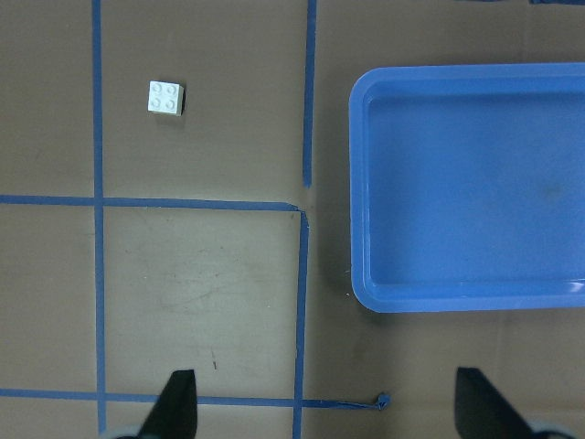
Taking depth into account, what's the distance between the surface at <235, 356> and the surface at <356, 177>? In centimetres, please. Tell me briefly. Roughly 25.9 cm.
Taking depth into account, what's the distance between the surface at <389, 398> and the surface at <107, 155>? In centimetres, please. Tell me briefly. Roughly 44.4 cm.
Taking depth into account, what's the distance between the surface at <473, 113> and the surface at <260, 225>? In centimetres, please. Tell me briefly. Roughly 27.4 cm.
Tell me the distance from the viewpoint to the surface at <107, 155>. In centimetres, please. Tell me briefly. Around 49.0 cm.
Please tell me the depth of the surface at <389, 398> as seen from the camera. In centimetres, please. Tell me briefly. The surface at <389, 398> sits about 51.5 cm away.
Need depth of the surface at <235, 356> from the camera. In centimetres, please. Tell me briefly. 51.3 cm.
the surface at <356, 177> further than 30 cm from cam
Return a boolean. True
